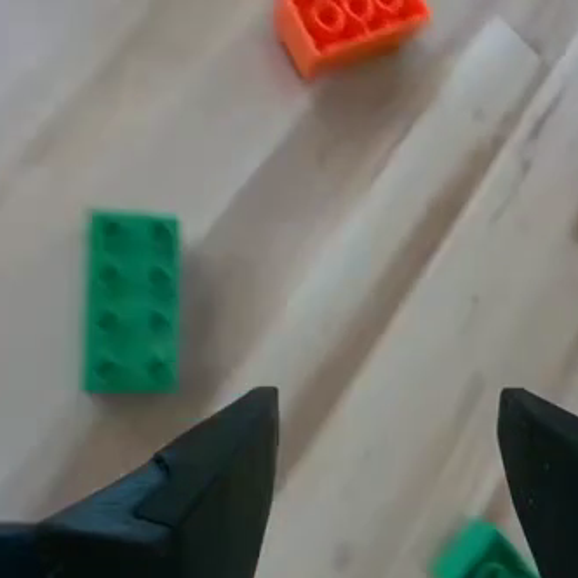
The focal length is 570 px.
To extend this photo's scene beyond the small green studded plastic brick located at (131,324), continuing away from the gripper, should I add canvas on the right or left edge?
Left.
Viewed in portrait after an anticlockwise quarter-turn, does the small green studded plastic brick located at (131,324) lie toward the top or bottom?
Bottom.
